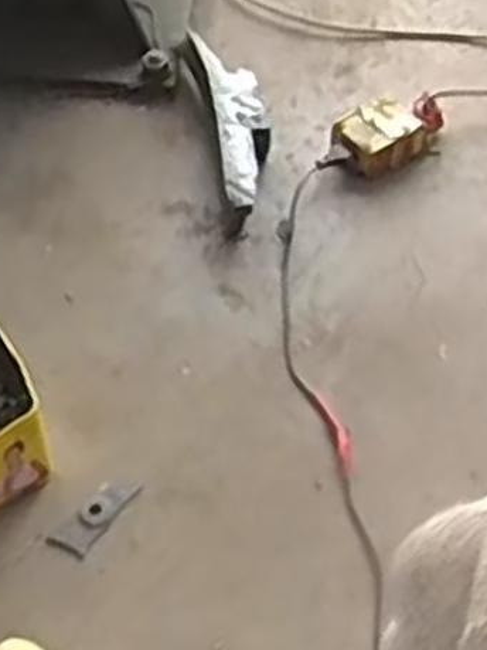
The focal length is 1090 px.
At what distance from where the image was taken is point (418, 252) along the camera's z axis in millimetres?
1101

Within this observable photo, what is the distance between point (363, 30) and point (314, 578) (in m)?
0.740

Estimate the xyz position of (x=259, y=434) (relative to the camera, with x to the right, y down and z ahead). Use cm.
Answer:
(1.5, 9.5, 96.8)

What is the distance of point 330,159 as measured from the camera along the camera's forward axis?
1158 millimetres

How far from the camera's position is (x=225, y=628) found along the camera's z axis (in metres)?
0.863

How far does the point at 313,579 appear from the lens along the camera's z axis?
88.9cm

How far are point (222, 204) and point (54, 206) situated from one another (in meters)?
0.172

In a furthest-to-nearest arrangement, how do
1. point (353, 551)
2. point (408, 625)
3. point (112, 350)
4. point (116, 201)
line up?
point (116, 201) → point (112, 350) → point (353, 551) → point (408, 625)

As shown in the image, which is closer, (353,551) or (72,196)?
(353,551)

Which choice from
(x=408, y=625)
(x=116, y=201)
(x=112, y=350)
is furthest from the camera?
(x=116, y=201)

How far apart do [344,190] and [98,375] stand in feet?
1.124

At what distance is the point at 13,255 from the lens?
1.067 meters

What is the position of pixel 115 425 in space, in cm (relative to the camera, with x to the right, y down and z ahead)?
(-11.1, 8.6, 96.4)

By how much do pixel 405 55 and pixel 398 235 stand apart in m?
0.308

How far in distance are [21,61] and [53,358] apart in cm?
41.5

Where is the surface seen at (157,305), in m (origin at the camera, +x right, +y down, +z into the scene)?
(-0.081, -0.020, 1.044)

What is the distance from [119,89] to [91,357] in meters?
0.380

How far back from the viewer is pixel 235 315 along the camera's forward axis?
3.415 feet

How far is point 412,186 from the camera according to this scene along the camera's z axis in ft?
3.828

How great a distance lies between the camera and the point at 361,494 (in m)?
0.925

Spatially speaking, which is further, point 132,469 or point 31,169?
point 31,169

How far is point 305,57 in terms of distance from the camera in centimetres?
129.8

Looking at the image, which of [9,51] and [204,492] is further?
[9,51]
